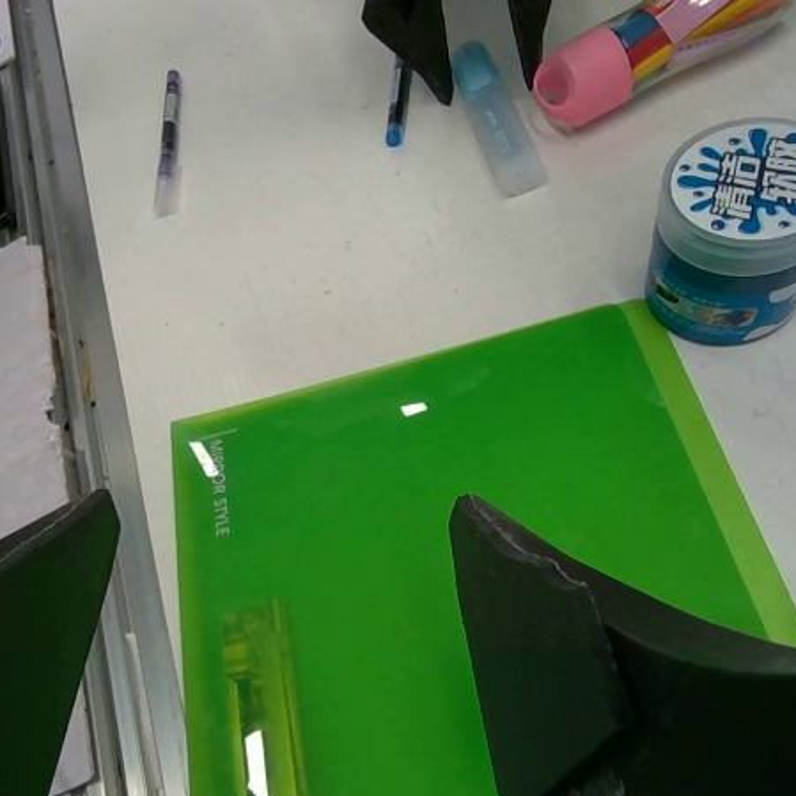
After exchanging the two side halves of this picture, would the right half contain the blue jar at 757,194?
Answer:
no
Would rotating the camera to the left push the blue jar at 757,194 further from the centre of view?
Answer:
yes
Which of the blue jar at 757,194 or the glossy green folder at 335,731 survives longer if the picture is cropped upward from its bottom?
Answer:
the blue jar
